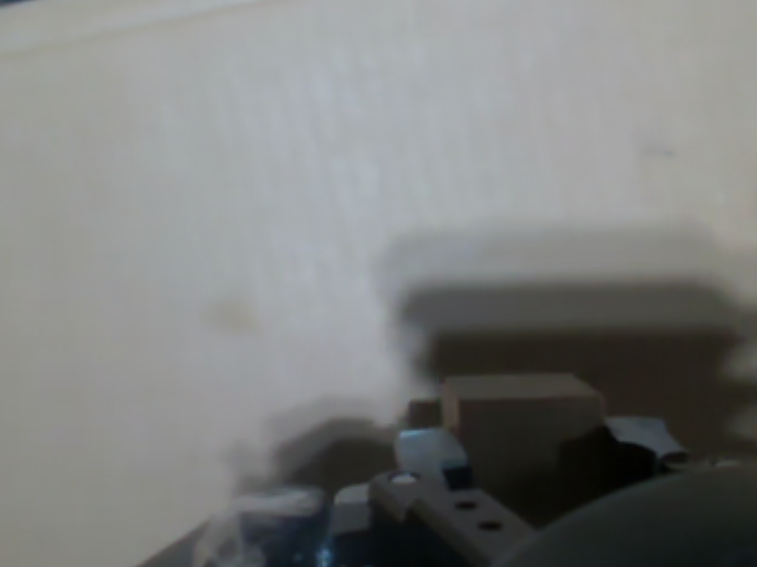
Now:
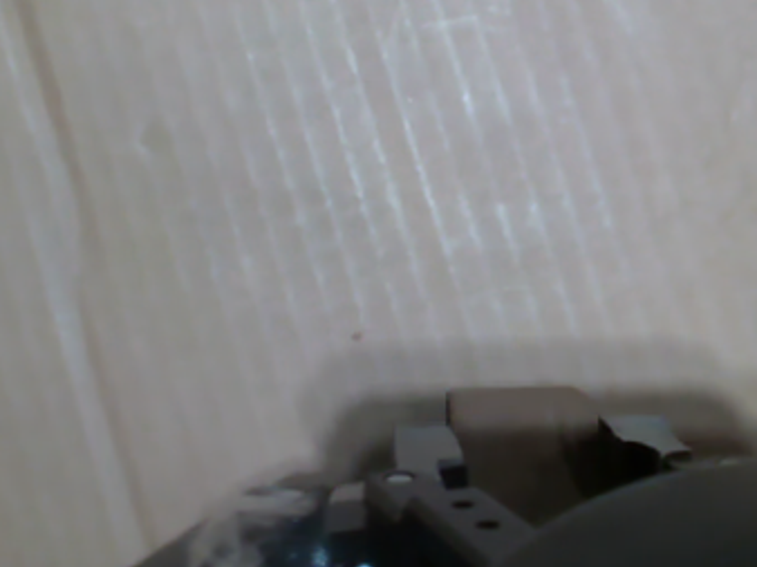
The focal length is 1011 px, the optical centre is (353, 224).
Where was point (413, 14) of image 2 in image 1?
out of view
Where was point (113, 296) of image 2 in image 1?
out of view
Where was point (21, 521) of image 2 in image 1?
out of view
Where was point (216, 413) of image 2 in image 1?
out of view
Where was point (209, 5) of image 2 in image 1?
out of view
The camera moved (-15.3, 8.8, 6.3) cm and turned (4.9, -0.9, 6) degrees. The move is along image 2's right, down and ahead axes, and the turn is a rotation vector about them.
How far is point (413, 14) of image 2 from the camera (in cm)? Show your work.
In image 1: out of view, so can't triangulate
Depth ≈ 24.5 cm
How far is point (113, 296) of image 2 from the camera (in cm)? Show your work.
In image 1: out of view, so can't triangulate
Depth ≈ 24.5 cm
